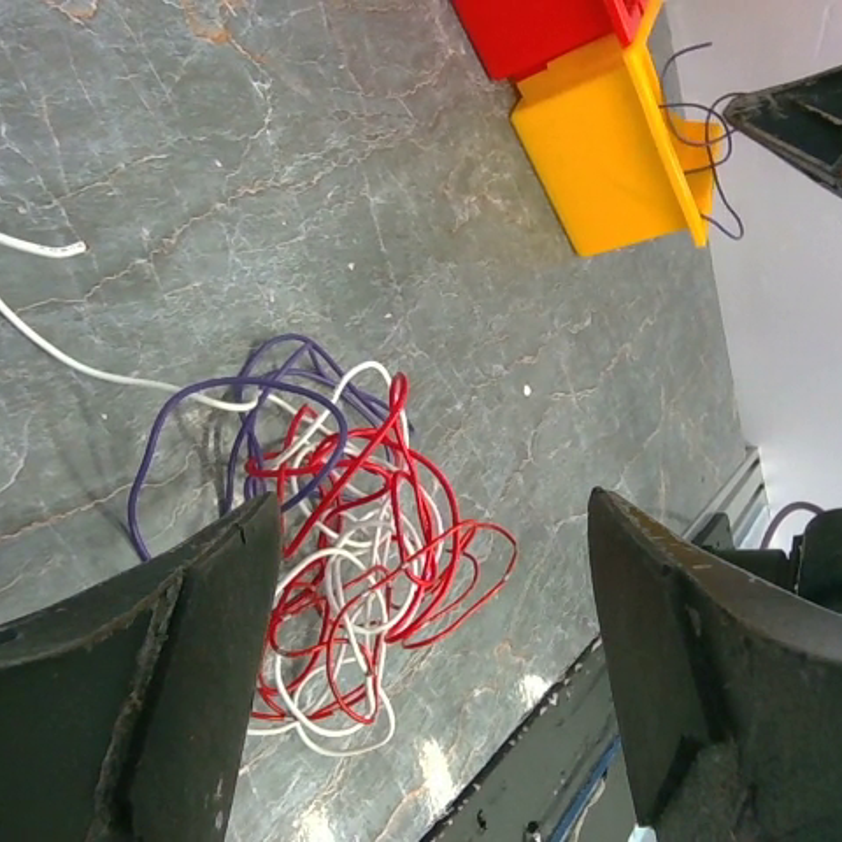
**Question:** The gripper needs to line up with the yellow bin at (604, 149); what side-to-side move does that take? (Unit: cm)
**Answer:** right 9.3

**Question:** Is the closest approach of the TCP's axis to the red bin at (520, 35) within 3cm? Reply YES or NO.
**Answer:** NO

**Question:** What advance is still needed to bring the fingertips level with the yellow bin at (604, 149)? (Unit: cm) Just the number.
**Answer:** 27.5

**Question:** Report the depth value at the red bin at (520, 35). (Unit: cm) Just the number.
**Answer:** 35.0

